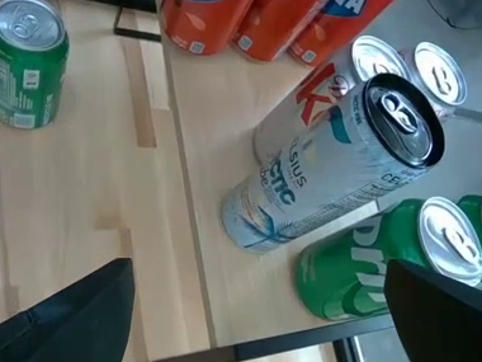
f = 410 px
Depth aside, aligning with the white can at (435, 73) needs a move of 0.138 m to the right and 0.043 m up.
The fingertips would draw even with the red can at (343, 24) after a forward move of 0.308 m.
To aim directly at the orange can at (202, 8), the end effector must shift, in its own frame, up.
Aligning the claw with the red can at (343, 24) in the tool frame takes 0.088 m to the right and 0.080 m up.
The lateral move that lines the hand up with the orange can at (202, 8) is 0.034 m to the left.
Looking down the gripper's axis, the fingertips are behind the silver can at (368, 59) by 0.191 m.
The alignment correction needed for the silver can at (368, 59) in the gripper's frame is 0.078 m to the right and 0.052 m up.
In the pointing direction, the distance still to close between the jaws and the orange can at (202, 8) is 0.246 m.
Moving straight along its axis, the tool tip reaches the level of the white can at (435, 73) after 0.222 m.
